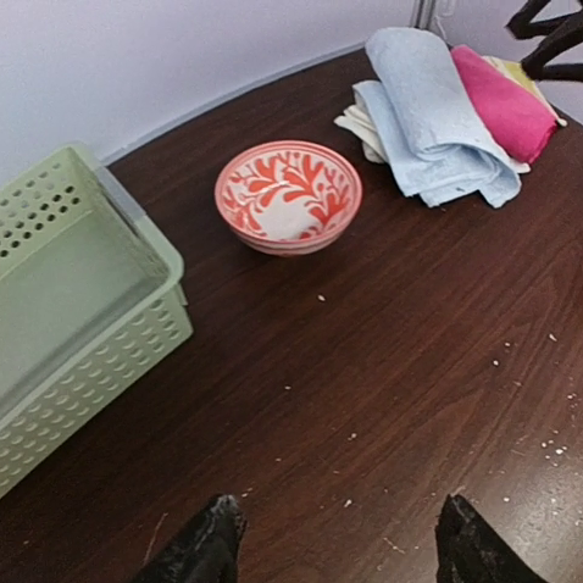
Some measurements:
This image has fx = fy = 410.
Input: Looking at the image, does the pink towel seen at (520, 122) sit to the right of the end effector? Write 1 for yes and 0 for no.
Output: 1
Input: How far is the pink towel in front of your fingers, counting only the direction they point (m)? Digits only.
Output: 0.375
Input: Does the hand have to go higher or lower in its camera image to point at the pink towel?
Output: up
